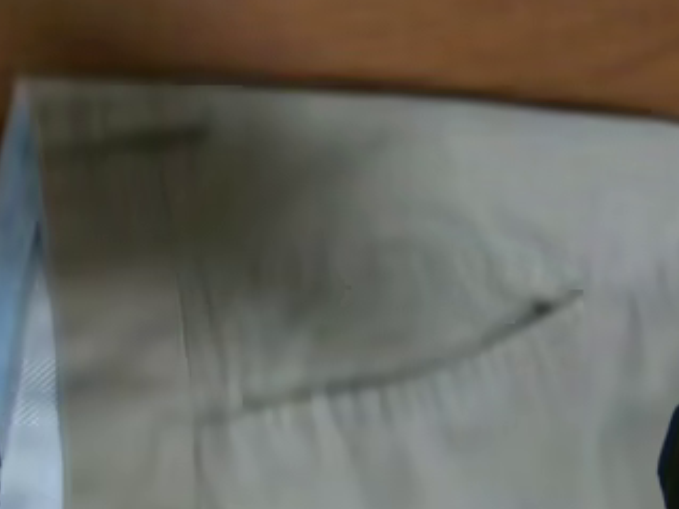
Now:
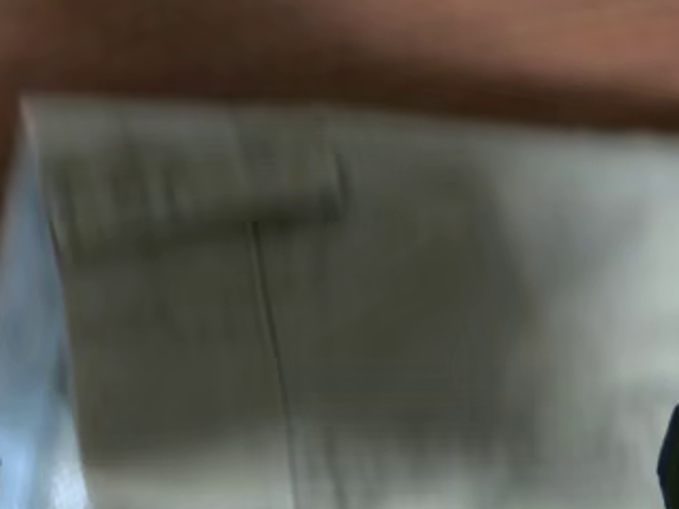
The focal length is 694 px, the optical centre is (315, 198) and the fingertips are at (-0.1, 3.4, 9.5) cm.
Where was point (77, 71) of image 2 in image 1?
[52, 60]
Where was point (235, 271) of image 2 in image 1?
[144, 171]
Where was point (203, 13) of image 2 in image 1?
[127, 34]
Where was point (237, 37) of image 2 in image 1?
[148, 48]
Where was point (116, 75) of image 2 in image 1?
[75, 67]
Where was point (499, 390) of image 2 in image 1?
[303, 240]
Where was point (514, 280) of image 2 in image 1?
[308, 175]
